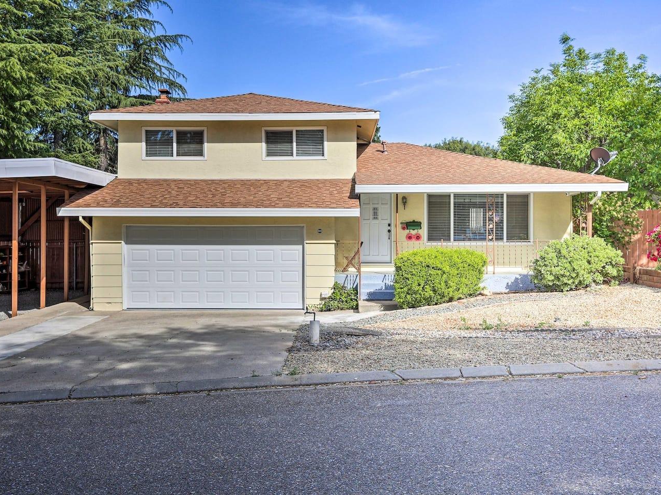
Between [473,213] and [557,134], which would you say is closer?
[473,213]

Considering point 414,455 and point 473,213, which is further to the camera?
point 473,213

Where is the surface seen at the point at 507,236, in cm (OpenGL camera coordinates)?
(496, 31, -1497)

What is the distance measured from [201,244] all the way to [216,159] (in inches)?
104

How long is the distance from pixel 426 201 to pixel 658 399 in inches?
404

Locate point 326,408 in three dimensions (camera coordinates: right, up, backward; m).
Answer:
(-0.04, -1.55, -5.13)

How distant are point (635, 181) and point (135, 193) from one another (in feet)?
54.8

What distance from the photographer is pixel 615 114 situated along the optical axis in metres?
20.3

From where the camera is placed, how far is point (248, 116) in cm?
1372

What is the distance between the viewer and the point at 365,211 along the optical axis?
49.6 ft

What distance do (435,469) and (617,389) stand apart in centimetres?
291

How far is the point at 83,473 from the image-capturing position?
3.72 meters

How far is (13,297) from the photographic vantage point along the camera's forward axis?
11359 mm

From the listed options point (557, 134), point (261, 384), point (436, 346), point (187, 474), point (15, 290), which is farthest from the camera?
point (557, 134)

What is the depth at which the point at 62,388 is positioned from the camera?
5967 millimetres

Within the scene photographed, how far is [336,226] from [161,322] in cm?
536

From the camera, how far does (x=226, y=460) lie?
12.8 ft

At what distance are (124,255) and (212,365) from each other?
707 cm

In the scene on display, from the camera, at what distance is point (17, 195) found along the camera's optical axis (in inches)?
450

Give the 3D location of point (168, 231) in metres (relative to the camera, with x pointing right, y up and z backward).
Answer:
(-3.94, 0.40, -12.94)

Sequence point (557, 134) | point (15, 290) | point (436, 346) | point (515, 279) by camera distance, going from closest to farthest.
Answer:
point (436, 346) → point (15, 290) → point (515, 279) → point (557, 134)

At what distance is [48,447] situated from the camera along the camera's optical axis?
4.23m

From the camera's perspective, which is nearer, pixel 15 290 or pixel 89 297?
pixel 15 290
